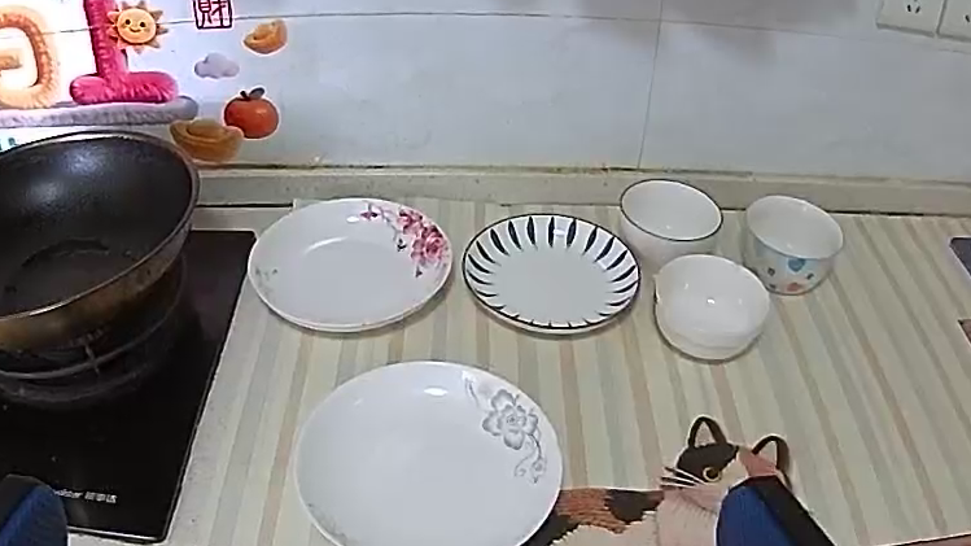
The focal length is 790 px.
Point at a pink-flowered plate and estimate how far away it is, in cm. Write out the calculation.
Location: (348, 265)
Edges: (253, 266), (453, 266)
Size in pixels = 453 − 253 = 200 px
True size ≈ 20.7 cm
Distance = focal length × true size / size in pixels = 790 × 20.7 / 200 = 81.8 cm
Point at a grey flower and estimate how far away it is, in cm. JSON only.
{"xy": [429, 466], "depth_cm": 62.3}
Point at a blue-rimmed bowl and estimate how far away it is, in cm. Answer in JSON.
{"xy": [669, 219], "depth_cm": 81.7}
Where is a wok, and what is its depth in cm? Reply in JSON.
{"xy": [47, 245], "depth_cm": 75.5}
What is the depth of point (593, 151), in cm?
87.6
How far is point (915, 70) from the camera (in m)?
0.766
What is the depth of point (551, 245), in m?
0.843
